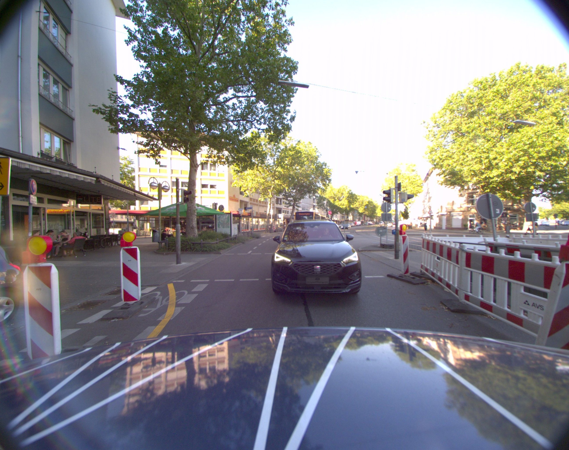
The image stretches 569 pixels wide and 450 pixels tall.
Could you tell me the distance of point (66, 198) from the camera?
11.4 metres

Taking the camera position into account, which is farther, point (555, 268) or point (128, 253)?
point (128, 253)

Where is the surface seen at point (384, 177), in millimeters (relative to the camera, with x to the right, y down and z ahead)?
(28922, -14493, 58273)

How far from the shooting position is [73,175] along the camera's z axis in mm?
8026

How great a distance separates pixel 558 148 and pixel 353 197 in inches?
2177

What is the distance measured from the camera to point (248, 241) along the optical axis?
16945 mm

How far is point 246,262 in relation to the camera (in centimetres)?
880

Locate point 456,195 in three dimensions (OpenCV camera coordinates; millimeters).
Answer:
(34729, -6355, 40536)

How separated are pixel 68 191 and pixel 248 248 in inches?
414

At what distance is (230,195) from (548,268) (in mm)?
33410

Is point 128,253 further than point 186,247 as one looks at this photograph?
Yes

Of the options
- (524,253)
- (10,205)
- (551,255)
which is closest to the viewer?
(551,255)

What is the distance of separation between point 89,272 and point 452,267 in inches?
417

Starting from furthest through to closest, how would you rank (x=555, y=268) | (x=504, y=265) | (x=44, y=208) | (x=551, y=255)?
(x=44, y=208), (x=551, y=255), (x=555, y=268), (x=504, y=265)

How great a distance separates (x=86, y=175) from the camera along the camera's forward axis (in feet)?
27.0

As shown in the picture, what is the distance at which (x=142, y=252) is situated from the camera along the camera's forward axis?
12088 millimetres

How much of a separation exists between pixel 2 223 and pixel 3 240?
2.29 ft

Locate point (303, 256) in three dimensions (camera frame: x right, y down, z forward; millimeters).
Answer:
(354, 592, 4086)

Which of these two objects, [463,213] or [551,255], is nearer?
[551,255]

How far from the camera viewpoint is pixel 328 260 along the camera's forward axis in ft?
12.2

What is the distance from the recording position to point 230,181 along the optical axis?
3311cm

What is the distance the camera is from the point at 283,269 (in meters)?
3.83

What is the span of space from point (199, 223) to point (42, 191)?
2154 cm
